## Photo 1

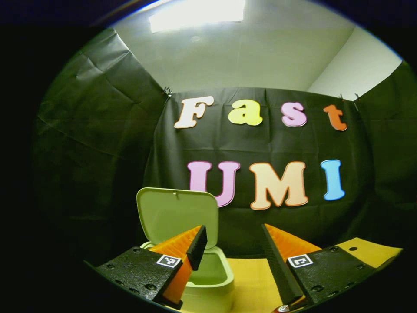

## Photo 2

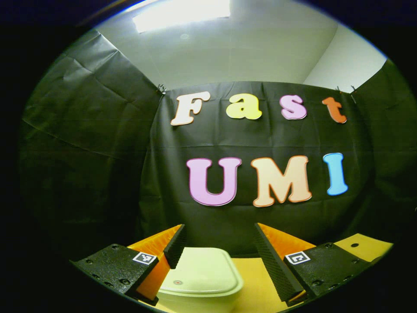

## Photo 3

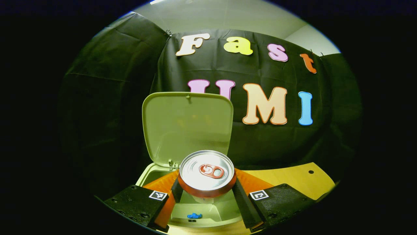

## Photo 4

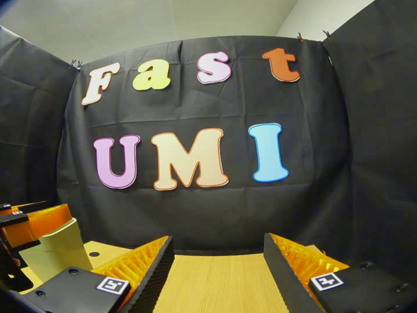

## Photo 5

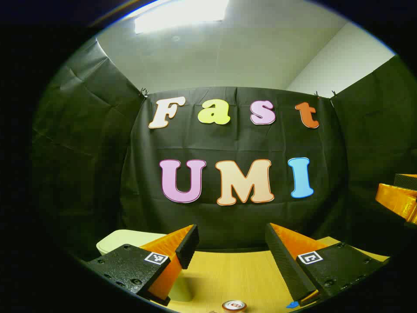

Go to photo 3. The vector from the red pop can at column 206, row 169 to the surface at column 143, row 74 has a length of 0.775 m.
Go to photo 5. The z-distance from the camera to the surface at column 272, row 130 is 0.798 m.
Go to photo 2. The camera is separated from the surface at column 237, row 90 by 0.855 m.
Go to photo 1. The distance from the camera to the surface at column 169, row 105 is 1.027 m.
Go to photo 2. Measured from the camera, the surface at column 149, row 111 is 0.891 m away.
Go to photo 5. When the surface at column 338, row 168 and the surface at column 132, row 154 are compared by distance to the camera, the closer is the surface at column 338, row 168.
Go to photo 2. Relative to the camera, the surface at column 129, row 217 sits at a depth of 0.671 m.
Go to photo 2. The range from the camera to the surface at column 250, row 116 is 0.794 m.
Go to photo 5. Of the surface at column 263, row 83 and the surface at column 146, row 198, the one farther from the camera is the surface at column 263, row 83.
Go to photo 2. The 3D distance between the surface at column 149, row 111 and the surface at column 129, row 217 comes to 0.819 m.
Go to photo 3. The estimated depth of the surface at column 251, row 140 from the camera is 0.636 m.
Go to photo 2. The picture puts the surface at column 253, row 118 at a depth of 0.784 m.
